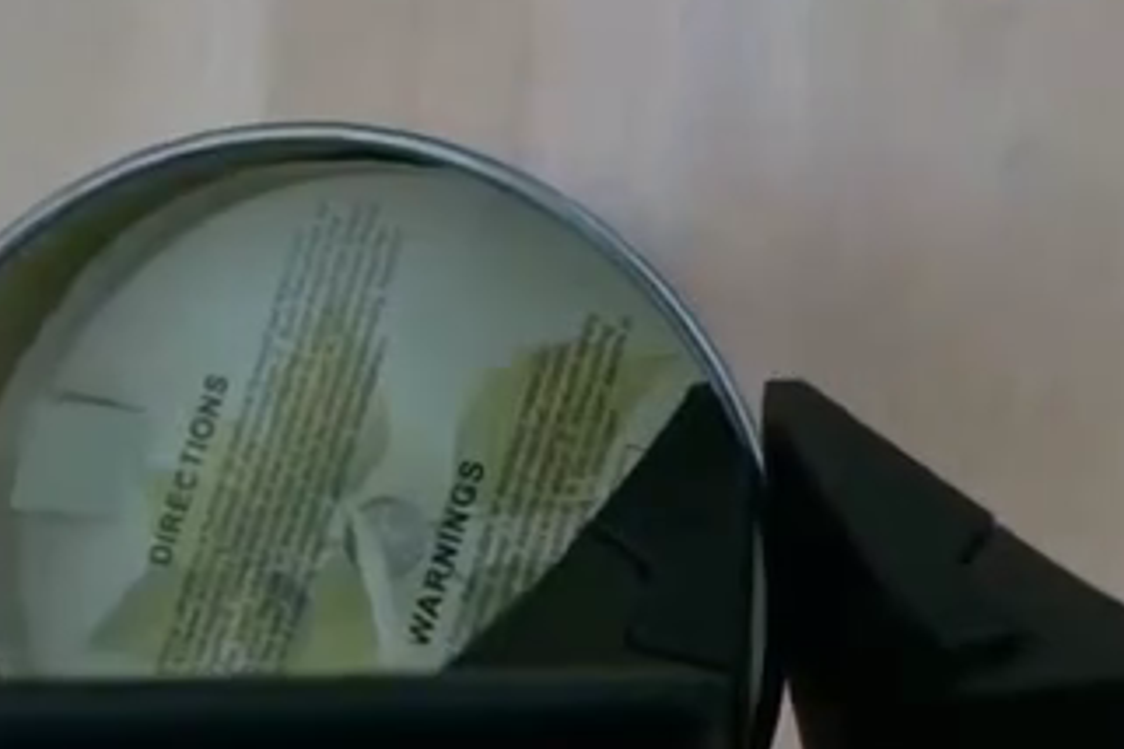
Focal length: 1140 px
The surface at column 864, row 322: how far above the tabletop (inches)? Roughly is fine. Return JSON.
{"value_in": 0}
